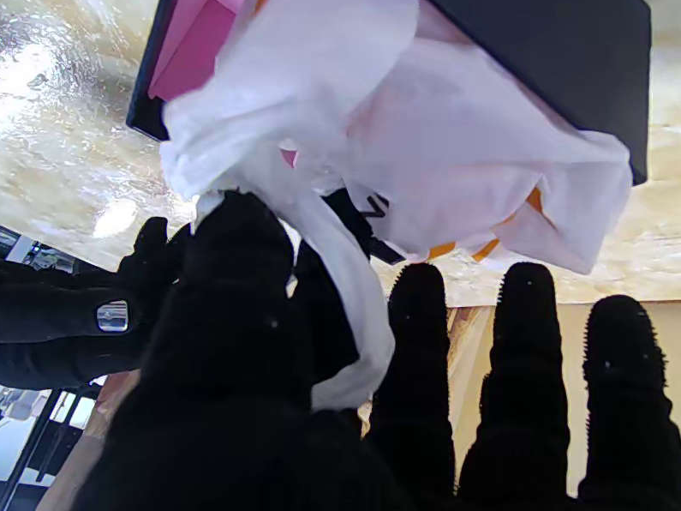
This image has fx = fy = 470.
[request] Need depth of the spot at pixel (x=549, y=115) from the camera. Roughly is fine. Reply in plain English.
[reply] 5 inches, roughly.
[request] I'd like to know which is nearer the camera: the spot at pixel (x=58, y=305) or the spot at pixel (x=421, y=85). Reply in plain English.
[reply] The spot at pixel (x=421, y=85) is closer.
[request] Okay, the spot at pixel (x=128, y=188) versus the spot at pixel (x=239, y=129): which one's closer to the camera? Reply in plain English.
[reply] The nearer one is the spot at pixel (x=239, y=129).
